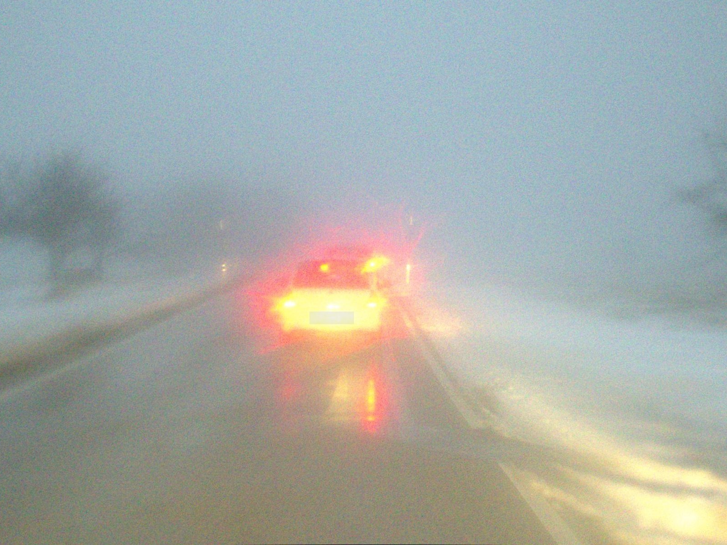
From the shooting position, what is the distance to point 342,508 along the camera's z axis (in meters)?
9.02

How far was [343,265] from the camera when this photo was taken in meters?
24.1

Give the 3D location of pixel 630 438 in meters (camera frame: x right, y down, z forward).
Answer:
(1.96, 1.21, 11.42)

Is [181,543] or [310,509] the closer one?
[181,543]

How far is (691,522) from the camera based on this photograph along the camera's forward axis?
8.67 m

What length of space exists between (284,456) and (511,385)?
6385 millimetres

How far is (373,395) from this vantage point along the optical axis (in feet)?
77.7

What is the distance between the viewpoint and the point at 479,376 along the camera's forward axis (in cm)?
1901

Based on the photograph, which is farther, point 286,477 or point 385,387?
point 385,387

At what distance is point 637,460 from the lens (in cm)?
1063

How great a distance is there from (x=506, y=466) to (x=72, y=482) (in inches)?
118

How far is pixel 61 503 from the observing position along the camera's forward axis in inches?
362

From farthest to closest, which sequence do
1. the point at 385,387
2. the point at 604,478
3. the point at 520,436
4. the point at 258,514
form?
the point at 385,387 > the point at 520,436 > the point at 604,478 > the point at 258,514

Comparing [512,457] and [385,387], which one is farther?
[385,387]

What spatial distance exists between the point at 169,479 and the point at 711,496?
134 inches

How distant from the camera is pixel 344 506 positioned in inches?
364

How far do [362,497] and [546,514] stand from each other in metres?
1.17

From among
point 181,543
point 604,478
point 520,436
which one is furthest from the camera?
point 520,436

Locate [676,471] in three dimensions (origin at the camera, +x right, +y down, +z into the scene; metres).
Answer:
(1.99, 1.26, 9.90)

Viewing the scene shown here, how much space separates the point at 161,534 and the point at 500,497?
2295mm

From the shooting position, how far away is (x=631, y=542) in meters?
8.22

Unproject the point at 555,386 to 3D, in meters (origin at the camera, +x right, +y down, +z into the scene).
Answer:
(2.03, 1.20, 16.51)

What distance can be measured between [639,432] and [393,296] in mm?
11861
